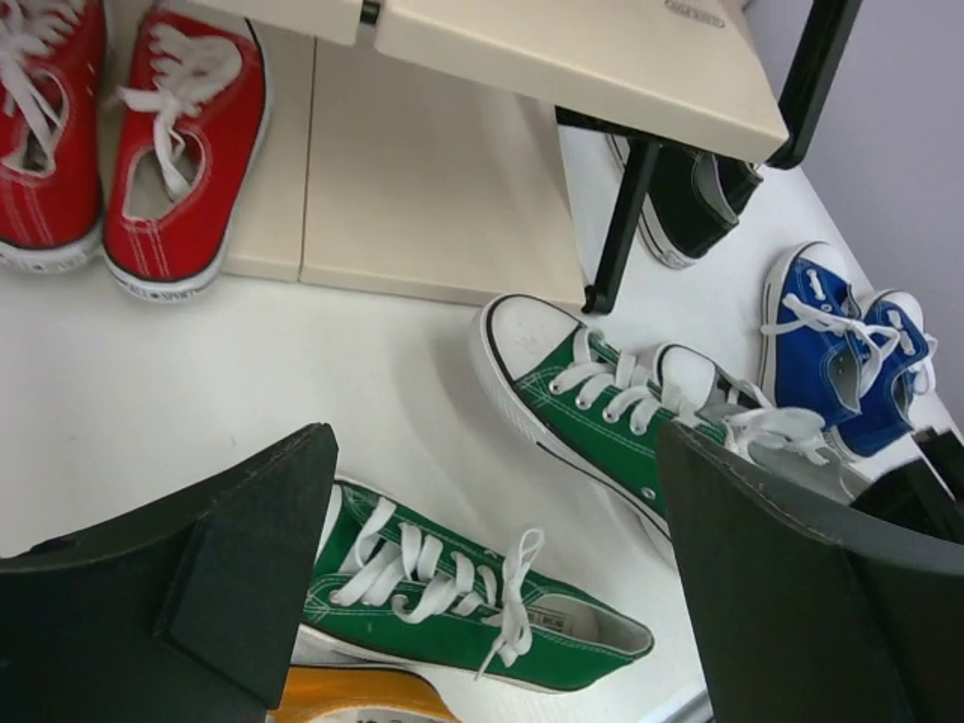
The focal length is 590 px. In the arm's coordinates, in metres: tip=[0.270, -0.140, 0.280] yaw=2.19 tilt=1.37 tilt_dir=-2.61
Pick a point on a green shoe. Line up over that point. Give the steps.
Green shoe: pixel (407, 591)
Going straight down, the gripper lands at: (353, 563)
Error right in the picture ≈ 0.030 m
Error up in the picture ≈ -0.014 m
Picture right, in the arm's axes = (cos(yaw), sin(yaw)) = (cos(2.19), sin(2.19)) = (-0.580, 0.814)
Picture up, in the arm's axes = (-sin(yaw), cos(yaw)) = (-0.814, -0.580)
Move = error right × picture right + error up × picture up = 0.030 × (-0.580, 0.814) + (-0.014) × (-0.814, -0.580) = (-0.006, 0.033) m
Target = tip + move = (0.270, -0.140) + (-0.006, 0.033) = (0.264, -0.107) m
Distance to move = √((-0.006)² + 0.033²) = 0.034 m
Already lined up (within 0.02 m)? 0.034 ≥ 0.02, so no
